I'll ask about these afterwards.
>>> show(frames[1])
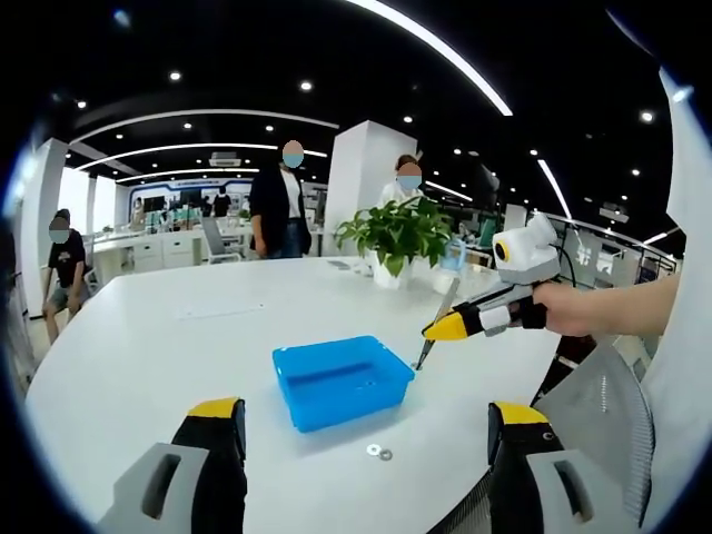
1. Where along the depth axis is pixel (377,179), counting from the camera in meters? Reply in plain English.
The photo places pixel (377,179) at a depth of 3.082 meters.
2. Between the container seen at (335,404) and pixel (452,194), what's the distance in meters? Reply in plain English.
Measured point to point, the container seen at (335,404) and pixel (452,194) are 5.242 meters apart.
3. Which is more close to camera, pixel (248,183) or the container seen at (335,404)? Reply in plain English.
From the camera's viewpoint, the closer of pixel (248,183) and the container seen at (335,404) is the container seen at (335,404).
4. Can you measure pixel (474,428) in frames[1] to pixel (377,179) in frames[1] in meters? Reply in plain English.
Pixel (474,428) in frames[1] and pixel (377,179) in frames[1] sit about 3.329 meters from each other.
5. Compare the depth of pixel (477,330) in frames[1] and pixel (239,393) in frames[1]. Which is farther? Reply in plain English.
Looking at pixel (477,330) in frames[1] and pixel (239,393) in frames[1], the one further back is pixel (239,393) in frames[1].
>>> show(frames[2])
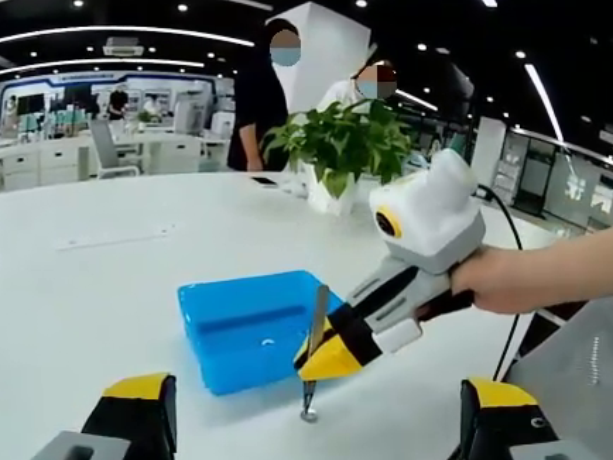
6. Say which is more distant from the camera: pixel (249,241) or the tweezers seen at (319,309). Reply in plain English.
In terms of distance to the camera, between pixel (249,241) and the tweezers seen at (319,309) the larger belongs to pixel (249,241).
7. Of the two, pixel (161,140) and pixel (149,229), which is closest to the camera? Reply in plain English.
Checking pixel (161,140) against pixel (149,229), the one with less depth is pixel (149,229).
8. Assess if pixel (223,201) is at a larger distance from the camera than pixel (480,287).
Yes
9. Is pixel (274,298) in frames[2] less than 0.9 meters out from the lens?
Yes
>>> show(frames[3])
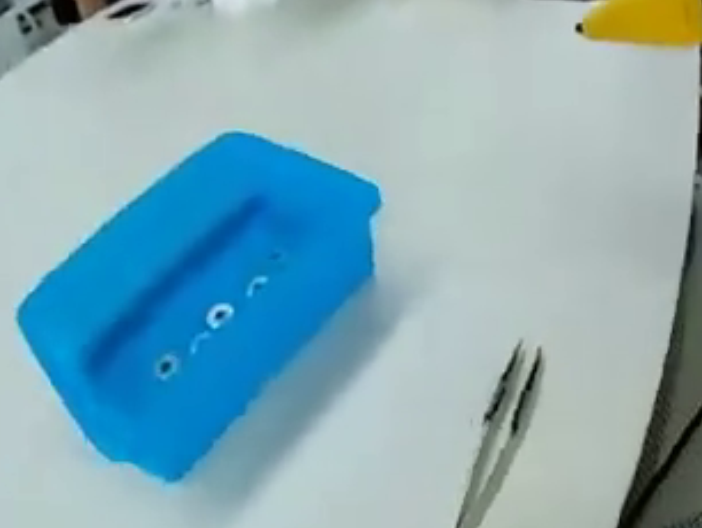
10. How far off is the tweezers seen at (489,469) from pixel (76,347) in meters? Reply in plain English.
Straight-line distance, pixel (76,347) to the tweezers seen at (489,469): 0.228 meters.
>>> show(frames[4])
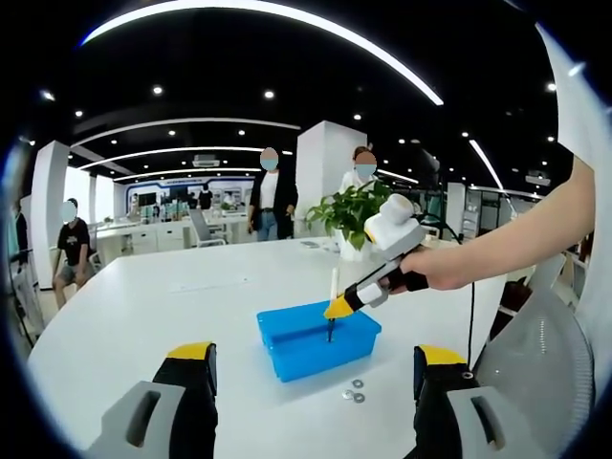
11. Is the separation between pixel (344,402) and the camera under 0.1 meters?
No
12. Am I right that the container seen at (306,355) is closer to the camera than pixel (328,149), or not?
Yes
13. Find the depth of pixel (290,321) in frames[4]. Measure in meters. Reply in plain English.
Pixel (290,321) in frames[4] is at a depth of 0.337 meters.
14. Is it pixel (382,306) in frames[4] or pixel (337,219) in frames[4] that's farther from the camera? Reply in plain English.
Comparing pixel (382,306) in frames[4] with pixel (337,219) in frames[4], the object at greater depth is pixel (337,219) in frames[4].
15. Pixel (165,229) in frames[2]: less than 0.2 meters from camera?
No
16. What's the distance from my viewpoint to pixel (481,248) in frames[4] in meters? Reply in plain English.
The estimated depth of pixel (481,248) in frames[4] from the camera is 0.181 meters.
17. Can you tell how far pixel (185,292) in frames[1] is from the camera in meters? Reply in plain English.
In camera coordinates, pixel (185,292) in frames[1] has a depth of 0.579 meters.
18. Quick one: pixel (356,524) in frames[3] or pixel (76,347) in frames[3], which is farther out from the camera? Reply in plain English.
Between pixel (76,347) in frames[3] and pixel (356,524) in frames[3], the object deeper in the scene is pixel (76,347) in frames[3].
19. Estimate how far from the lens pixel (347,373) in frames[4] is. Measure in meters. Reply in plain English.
The range from the camera to pixel (347,373) in frames[4] is 0.252 meters.
